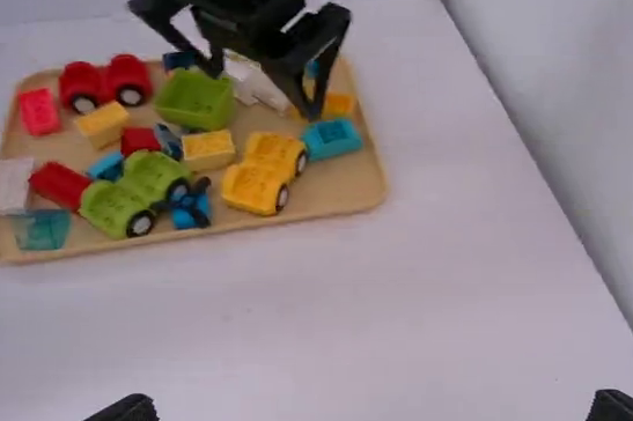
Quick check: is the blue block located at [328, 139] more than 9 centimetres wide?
No.
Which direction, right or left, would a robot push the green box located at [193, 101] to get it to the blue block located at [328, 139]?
Right.
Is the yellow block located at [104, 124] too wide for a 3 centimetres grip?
Yes.
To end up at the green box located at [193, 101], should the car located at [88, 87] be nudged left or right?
Right.
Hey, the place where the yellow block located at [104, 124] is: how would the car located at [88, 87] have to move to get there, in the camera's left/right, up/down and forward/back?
Right: 3.0 centimetres, then down: 4.6 centimetres, then back: 2.1 centimetres.
